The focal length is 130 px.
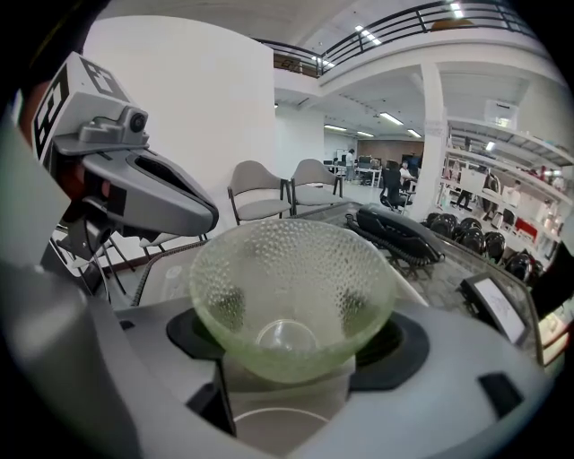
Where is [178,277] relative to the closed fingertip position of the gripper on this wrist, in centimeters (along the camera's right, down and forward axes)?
(-19.3, 3.7, 8.7)

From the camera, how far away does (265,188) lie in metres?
1.294

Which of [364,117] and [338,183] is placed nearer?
[338,183]

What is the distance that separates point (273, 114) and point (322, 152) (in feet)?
12.901

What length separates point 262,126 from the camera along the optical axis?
3.627ft

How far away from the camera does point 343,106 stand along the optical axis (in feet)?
10.470

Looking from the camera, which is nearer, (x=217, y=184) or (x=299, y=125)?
(x=217, y=184)

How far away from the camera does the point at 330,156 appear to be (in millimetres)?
5178

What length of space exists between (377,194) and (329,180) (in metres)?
3.302

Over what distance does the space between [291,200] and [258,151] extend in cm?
58.4

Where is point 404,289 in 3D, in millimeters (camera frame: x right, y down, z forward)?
(138, 76, 129)

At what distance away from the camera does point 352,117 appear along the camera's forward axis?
13.161 ft

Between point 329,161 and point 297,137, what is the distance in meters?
1.962

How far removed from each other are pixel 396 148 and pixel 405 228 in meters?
7.052

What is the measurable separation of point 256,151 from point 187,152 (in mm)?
608

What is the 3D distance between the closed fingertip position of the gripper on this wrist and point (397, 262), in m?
0.241

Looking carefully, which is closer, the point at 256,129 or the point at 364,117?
the point at 256,129

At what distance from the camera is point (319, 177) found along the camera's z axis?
4.657ft

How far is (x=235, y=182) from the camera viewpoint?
1114 mm

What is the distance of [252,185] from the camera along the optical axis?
47.97 inches

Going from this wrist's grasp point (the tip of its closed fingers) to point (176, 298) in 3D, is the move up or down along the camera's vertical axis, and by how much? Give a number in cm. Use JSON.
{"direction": "down", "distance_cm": 5.9}

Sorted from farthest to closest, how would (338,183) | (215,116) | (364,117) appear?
(364,117) → (338,183) → (215,116)

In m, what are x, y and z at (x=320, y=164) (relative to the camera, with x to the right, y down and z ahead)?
(0.329, -0.694, 1.413)

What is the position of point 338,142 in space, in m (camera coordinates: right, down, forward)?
(2.013, -3.554, 5.045)

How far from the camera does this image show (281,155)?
4024 mm

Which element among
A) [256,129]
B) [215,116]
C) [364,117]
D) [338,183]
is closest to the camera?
[215,116]

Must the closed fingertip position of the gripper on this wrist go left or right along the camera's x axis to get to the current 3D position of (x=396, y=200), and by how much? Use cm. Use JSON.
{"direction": "right", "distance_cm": 186.9}
